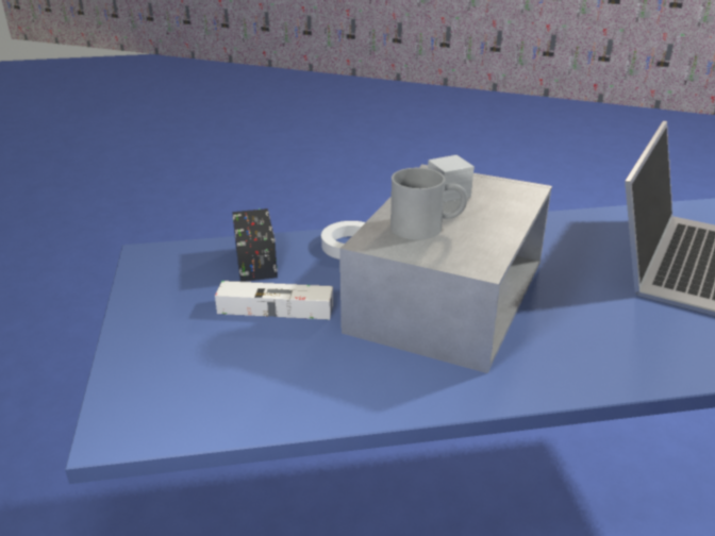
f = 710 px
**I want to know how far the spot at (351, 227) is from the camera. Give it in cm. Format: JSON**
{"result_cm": 140}

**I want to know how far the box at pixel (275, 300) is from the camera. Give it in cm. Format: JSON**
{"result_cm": 115}

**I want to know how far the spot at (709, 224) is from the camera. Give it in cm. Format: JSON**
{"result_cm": 142}

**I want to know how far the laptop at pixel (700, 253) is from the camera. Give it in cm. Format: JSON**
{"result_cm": 132}

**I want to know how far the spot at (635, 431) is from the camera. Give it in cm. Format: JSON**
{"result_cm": 190}

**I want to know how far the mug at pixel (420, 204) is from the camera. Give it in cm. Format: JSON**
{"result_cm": 104}

